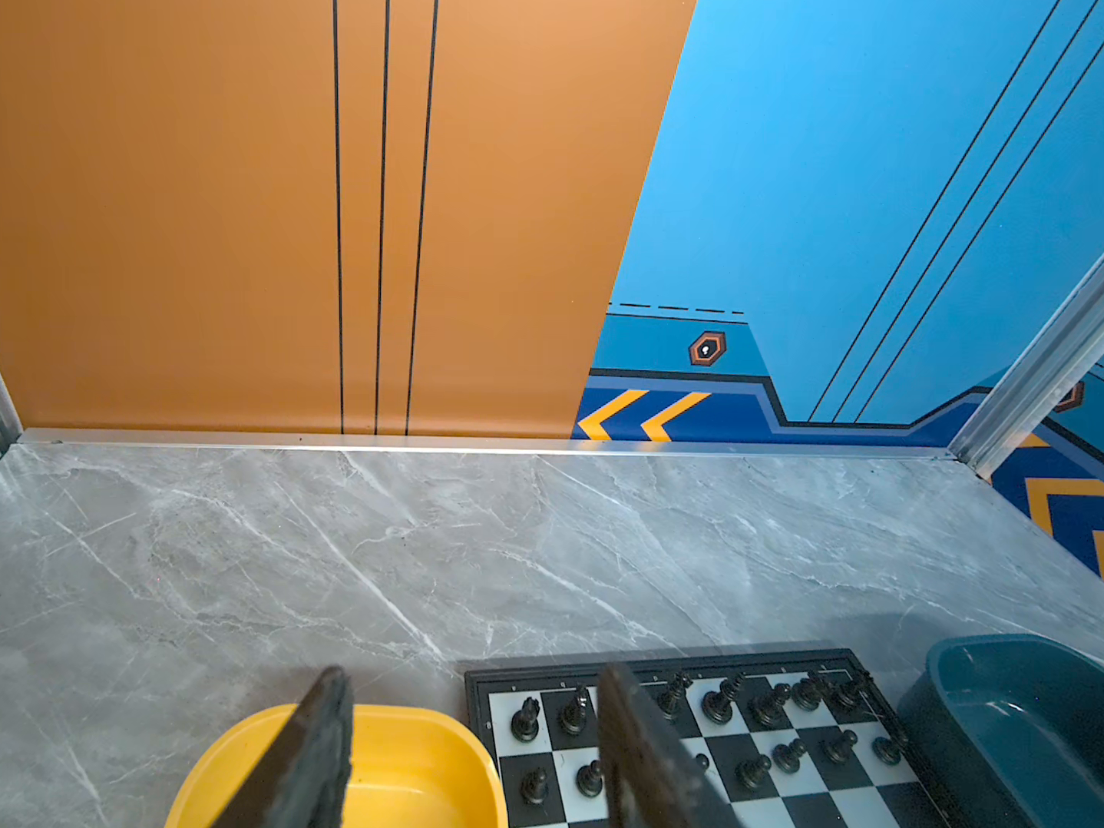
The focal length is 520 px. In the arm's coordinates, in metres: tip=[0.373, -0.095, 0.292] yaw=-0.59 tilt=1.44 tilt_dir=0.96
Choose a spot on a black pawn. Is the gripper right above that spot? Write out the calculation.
Black pawn: at (527, 720)
Where the gripper would land: below the picture
Offset right in the picture ≈ 0.072 m
Offset up in the picture ≈ 0.113 m
Picture right, in the arm's axes = (cos(yaw), sin(yaw)) = (cos(-0.59), sin(-0.59)) = (0.831, -0.556)
Picture up, in the arm's axes = (-sin(yaw), cos(yaw)) = (0.556, 0.831)
Move = offset right * picture right + offset up * picture up = 0.072 * (0.831, -0.556) + 0.113 * (0.556, 0.831) = (0.123, 0.054) m
Goal = tip + move = (0.373, -0.095) + (0.123, 0.054) = (0.496, -0.041) m
Distance to move = sqrt(0.123^2 + 0.054^2) = 0.134 m
Lined up (within 0.02 m)? 0.134 >= 0.02, so no
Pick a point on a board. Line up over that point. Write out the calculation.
Board: at (834, 816)
Where the gripper would land: below the picture
Offset right in the picture ≈ 0.269 m
Offset up in the picture ≈ 0.079 m
Picture right, in the arm's axes = (cos(yaw), sin(yaw)) = (cos(-0.59), sin(-0.59)) = (0.831, -0.556)
Picture up, in the arm's axes = (-sin(yaw), cos(yaw)) = (0.556, 0.831)
Move = offset right * picture right + offset up * picture up = 0.269 * (0.831, -0.556) + 0.079 * (0.556, 0.831) = (0.267, -0.084) m
Goal = tip + move = (0.373, -0.095) + (0.267, -0.084) = (0.640, -0.179) m
Distance to move = sqrt(0.267^2 + (-0.084)^2) = 0.280 m
Already lined up (within 0.02 m)? 0.280 >= 0.02, so no
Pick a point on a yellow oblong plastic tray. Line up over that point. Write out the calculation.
Yellow oblong plastic tray: at (424, 793)
Where the gripper would land: below the picture
Offset right in the picture ≈ 0.013 m
Offset up in the picture ≈ 0.085 m
Picture right, in the arm's axes = (cos(yaw), sin(yaw)) = (cos(-0.59), sin(-0.59)) = (0.831, -0.556)
Picture up, in the arm's axes = (-sin(yaw), cos(yaw)) = (0.556, 0.831)
Move = offset right * picture right + offset up * picture up = 0.013 * (0.831, -0.556) + 0.085 * (0.556, 0.831) = (0.058, 0.063) m
Goal = tip + move = (0.373, -0.095) + (0.058, 0.063) = (0.431, -0.032) m
Distance to move = sqrt(0.058^2 + 0.063^2) = 0.086 m
Already lined up (within 0.02 m)? 0.086 >= 0.02, so no
